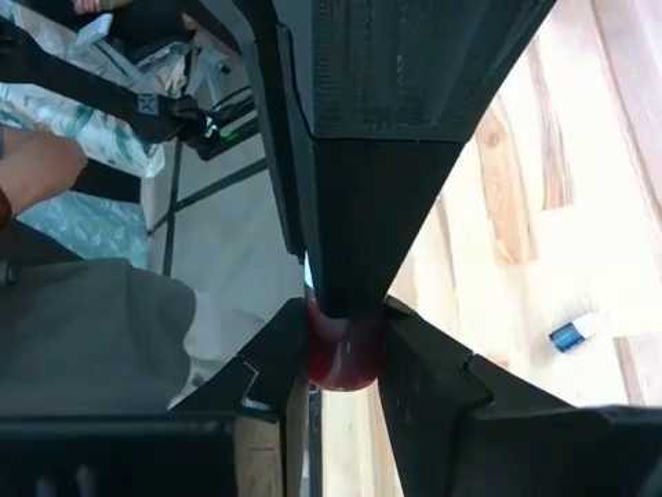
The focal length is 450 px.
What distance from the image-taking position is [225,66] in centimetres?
251.2

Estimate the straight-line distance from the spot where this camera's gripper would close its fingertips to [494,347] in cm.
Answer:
38.7

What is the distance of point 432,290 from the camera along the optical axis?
51.1 cm

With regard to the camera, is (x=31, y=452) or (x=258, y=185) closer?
(x=31, y=452)

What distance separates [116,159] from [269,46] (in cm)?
293.4

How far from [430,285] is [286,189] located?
43.9cm

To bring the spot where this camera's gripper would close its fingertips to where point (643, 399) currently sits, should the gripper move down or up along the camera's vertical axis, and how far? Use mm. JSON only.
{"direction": "down", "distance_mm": 104}

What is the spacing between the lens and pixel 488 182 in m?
0.51

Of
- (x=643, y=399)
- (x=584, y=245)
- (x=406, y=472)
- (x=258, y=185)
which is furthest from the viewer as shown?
(x=258, y=185)

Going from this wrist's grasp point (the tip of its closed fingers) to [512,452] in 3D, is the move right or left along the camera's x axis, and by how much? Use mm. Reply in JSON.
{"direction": "right", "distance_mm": 17}

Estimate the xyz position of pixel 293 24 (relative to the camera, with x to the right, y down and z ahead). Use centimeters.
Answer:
(-0.5, -3.2, 6.3)

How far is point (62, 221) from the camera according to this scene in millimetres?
2213

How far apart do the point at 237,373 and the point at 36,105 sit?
286.9 centimetres

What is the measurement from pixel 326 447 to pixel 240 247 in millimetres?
1619

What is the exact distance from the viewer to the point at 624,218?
416 mm

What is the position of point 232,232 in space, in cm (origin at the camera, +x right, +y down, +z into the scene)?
(-47.8, -7.7, 215.1)

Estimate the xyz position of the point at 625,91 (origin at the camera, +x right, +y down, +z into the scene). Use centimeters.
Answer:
(28.3, -15.1, 44.4)

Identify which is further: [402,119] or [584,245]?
[584,245]

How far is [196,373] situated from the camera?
2.843 feet

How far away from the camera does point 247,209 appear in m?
2.13

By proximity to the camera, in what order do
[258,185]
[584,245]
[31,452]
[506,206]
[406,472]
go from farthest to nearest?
1. [258,185]
2. [506,206]
3. [584,245]
4. [406,472]
5. [31,452]

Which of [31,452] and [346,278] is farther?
[346,278]

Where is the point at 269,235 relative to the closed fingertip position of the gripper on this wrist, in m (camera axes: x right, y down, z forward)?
(-0.279, -0.076, 1.874)

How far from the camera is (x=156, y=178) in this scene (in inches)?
109.77

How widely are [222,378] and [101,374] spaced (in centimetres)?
72.4

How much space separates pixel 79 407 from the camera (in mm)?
641

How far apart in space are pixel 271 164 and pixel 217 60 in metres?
2.75
